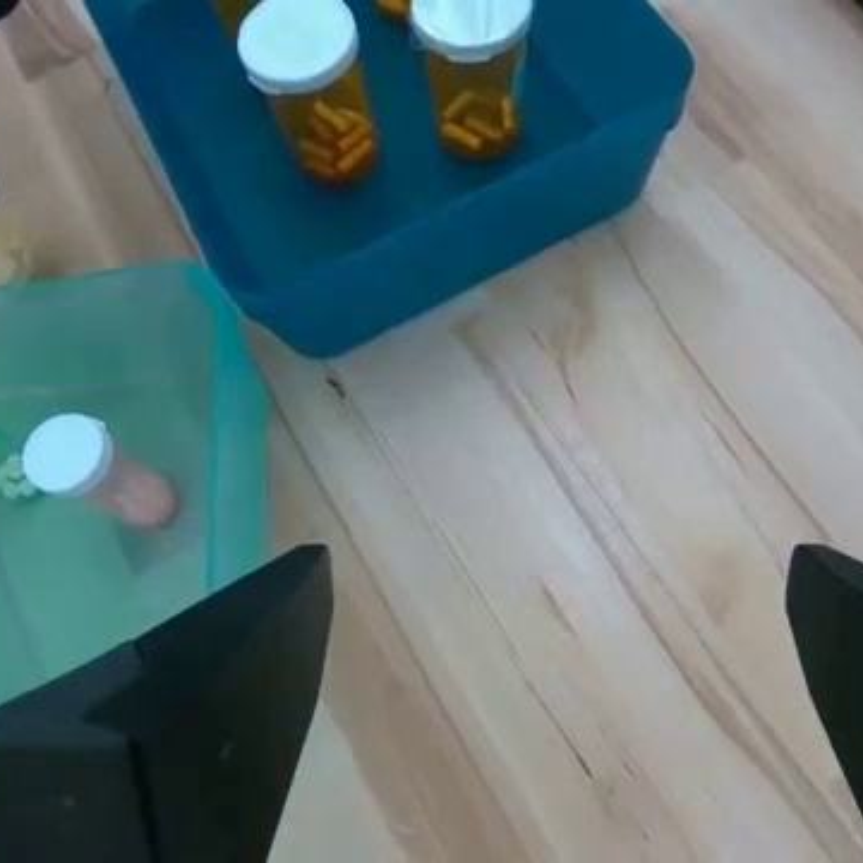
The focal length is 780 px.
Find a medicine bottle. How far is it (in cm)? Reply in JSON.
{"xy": [300, 44], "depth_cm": 28.9}
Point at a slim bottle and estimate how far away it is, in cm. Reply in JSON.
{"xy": [75, 463], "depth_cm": 24.0}
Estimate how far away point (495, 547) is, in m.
0.29
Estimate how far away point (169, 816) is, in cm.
6.6
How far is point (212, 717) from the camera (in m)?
0.07
